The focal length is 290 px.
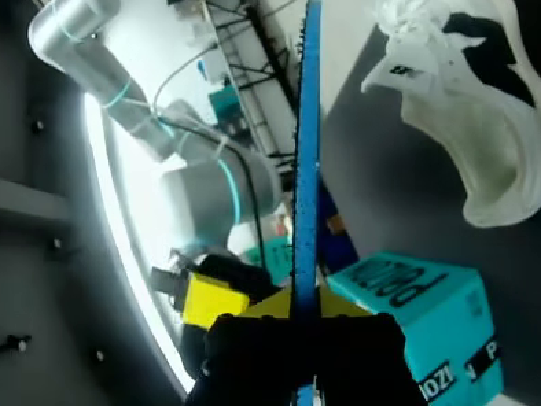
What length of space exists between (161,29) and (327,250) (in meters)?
3.543

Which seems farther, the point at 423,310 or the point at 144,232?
the point at 144,232

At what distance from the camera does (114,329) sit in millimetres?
2760

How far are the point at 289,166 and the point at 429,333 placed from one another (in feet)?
9.454

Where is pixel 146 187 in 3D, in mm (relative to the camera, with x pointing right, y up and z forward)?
(-1435, 156, 3126)

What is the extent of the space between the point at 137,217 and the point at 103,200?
45.7 cm

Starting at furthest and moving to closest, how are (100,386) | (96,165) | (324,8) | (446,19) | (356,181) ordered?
(96,165) > (100,386) > (324,8) > (356,181) > (446,19)

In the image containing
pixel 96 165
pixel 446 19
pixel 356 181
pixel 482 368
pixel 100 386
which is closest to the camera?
pixel 446 19

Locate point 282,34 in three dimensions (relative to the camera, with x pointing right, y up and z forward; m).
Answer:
(0.086, 1.860, 2.842)

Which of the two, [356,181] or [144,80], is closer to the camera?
[356,181]

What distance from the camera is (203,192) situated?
33.4 cm

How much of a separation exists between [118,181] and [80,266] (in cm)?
111.2

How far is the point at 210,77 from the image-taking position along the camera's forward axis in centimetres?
299.8

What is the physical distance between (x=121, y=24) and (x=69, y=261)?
3.286 metres

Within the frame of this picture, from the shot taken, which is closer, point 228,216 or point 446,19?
point 446,19

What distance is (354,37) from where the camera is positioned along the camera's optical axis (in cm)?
164.5

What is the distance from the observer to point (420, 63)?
0.554 ft

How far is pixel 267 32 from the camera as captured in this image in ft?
10.704

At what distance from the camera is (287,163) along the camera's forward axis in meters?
3.150

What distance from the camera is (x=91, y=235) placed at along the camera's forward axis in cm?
289.0

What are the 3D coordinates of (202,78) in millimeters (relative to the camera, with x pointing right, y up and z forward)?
(-832, 1431, 3128)

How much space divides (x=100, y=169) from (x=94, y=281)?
50.65 inches

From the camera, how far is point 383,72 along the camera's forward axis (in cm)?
17.3
